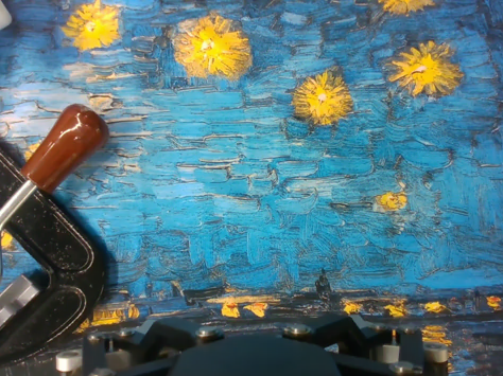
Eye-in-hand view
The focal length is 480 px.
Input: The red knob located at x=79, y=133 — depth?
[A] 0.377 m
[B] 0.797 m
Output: [A]
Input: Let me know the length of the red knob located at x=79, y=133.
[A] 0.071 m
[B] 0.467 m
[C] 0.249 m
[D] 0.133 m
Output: [A]
